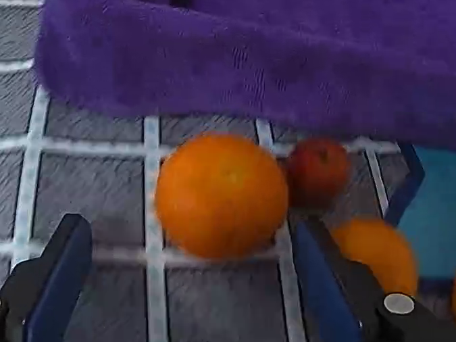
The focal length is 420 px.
[request] To widen the gap between the small red fruit @ (318, 167) and the large orange @ (220, 188) by moving only the small red fruit @ (318, 167), should it be shoved left or right in the image?
1: right
2: left
[reply] 1
[request] When swapping the small red fruit @ (318, 167) and the large orange @ (220, 188), which object travels toward the right of the frame: the small red fruit @ (318, 167) or the large orange @ (220, 188)?
1: the small red fruit
2: the large orange
[reply] 2
